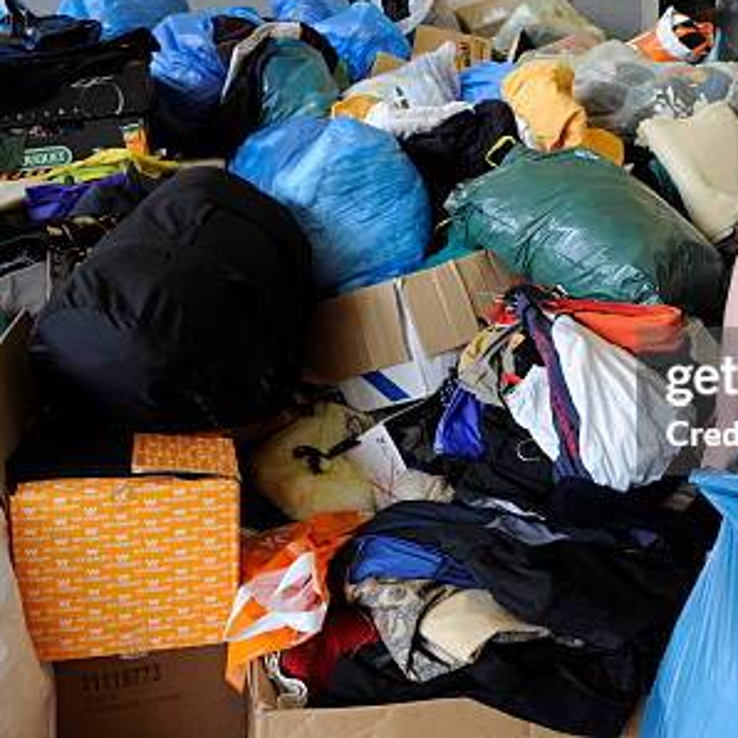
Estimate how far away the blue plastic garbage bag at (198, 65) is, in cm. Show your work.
Edges: (152, 29), (254, 29)
Actual size ≈ 27.3 cm
Size in the image = 254 - 152 = 102 px
Focal length ≈ 960 px
Depth = focal length · actual size / size in the image = 960 · 27.3 / 102 = 256.9 cm
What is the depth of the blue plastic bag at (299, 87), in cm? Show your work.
Edges: (284, 38), (283, 122)
Actual size ≈ 21.6 cm
Size in the image = √((284 - 283)² + (122 - 38)²) = 84 px
Depth = focal length · actual size / size in the image = 960 · 21.6 / 84 = 246.9 cm
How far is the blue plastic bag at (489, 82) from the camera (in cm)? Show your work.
Edges: (459, 73), (509, 73)
Actual size ≈ 14.5 cm
Size in the image = 509 - 459 = 50 px
Depth = focal length · actual size / size in the image = 960 · 14.5 / 50 = 278.4 cm
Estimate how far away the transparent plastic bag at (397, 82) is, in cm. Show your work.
Edges: (344, 96), (457, 47)
Actual size ≈ 33.1 cm
Size in the image = √((457 - 344)² + (96 - 47)²) = 123 px
Depth = focal length · actual size / size in the image = 960 · 33.1 / 123 = 258.3 cm
